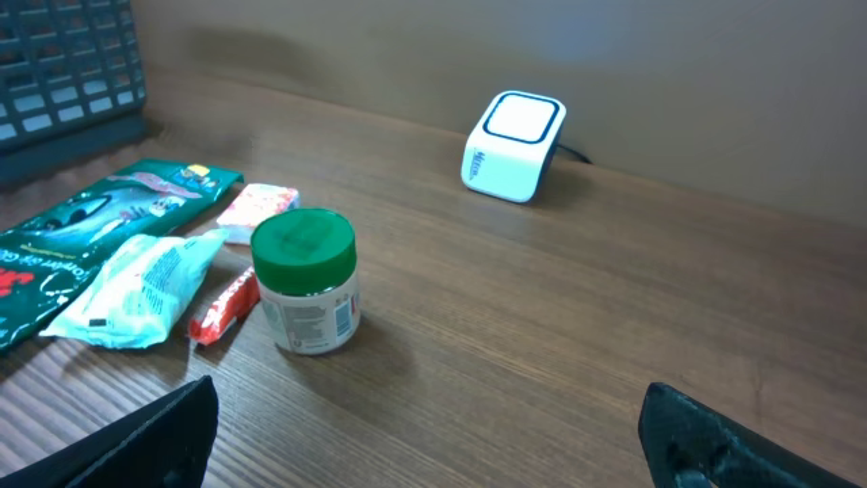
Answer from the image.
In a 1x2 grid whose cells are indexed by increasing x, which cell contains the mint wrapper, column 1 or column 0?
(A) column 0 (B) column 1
(A)
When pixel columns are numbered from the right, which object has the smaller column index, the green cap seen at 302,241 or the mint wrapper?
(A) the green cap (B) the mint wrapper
(A)
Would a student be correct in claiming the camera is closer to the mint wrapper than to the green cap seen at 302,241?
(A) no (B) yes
(A)
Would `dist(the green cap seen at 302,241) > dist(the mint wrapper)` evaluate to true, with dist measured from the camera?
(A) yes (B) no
(B)
